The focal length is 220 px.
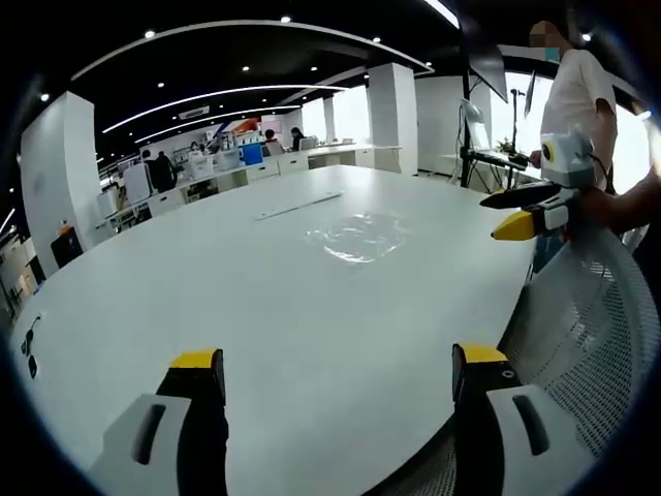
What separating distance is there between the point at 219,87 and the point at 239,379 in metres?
5.609

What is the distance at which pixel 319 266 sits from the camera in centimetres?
36.6

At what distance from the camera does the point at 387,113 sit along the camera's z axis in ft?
11.447

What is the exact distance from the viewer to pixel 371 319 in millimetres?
252

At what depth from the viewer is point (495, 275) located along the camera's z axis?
0.293 metres

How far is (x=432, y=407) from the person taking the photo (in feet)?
0.474

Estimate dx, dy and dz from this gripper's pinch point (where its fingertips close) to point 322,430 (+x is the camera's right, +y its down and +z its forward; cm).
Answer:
(-1.0, 10.1, 1.4)

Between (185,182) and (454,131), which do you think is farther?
(454,131)

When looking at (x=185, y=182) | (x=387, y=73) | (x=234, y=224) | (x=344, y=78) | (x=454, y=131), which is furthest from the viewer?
(x=344, y=78)

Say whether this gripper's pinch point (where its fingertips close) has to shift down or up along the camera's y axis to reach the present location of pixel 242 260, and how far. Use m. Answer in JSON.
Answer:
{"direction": "up", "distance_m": 0.030}

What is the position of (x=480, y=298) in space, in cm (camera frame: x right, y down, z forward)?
(20.1, 6.7, 25.6)

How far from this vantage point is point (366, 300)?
0.284 m

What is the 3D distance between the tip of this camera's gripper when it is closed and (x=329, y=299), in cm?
16.9

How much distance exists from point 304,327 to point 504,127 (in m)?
4.583

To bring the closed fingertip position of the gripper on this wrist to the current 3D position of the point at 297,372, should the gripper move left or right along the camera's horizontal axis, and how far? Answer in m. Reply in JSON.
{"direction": "left", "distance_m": 0.037}

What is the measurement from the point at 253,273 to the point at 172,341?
7.24 inches

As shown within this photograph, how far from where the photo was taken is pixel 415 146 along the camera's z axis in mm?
3770

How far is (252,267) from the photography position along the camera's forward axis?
0.378 m

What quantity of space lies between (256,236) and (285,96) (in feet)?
22.933

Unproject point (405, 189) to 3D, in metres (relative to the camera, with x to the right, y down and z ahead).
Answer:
(0.256, -0.230, 0.780)

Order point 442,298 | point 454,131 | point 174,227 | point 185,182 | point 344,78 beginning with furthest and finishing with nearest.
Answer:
point 344,78
point 454,131
point 185,182
point 174,227
point 442,298

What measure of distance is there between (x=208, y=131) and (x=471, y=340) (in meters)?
7.115

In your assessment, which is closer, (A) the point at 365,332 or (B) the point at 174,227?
(A) the point at 365,332

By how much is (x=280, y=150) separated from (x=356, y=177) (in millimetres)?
2959

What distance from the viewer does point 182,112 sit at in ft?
11.410

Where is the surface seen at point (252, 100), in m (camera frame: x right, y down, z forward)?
(-2.496, -4.389, 4.974)

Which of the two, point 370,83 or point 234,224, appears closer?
point 234,224
